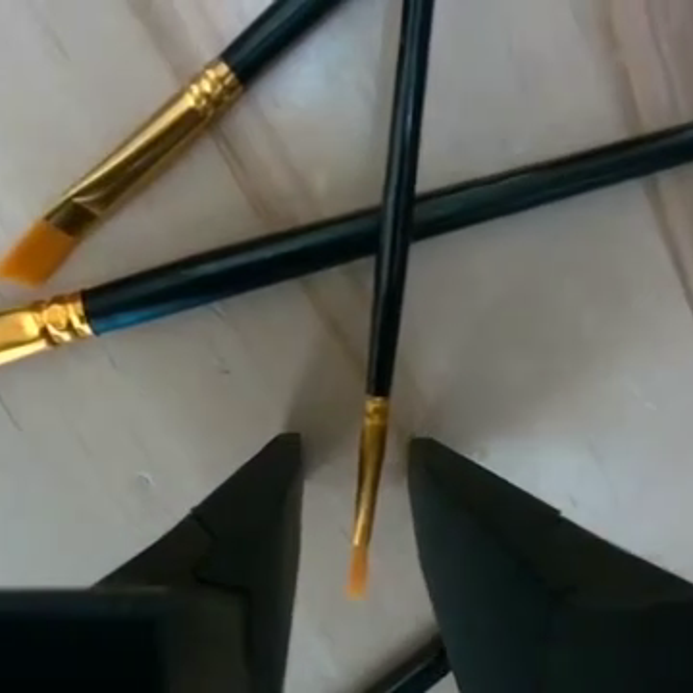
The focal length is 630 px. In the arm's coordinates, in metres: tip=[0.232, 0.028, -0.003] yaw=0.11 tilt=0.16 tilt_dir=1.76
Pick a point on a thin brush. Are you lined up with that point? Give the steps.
Thin brush: at (162, 137)
Where the gripper would land: (355, 460)
Gap right in the picture ≈ -0.029 m
Gap up in the picture ≈ 0.054 m
Picture right, in the arm's axes = (cos(yaw), sin(yaw)) = (cos(0.11), sin(0.11)) = (0.994, 0.110)
Picture up, in the arm's axes = (-sin(yaw), cos(yaw)) = (-0.110, 0.994)
Move = gap right × picture right + gap up × picture up = -0.029 × (0.994, 0.110) + 0.054 × (-0.110, 0.994) = (-0.035, 0.050) m
Target = tip + move = (0.232, 0.028) + (-0.035, 0.050) = (0.197, 0.078) m
Length of the move = √((-0.035)² + 0.050²) = 0.061 m
Lined up (within 0.02 m)? 0.061 ≥ 0.02, so no
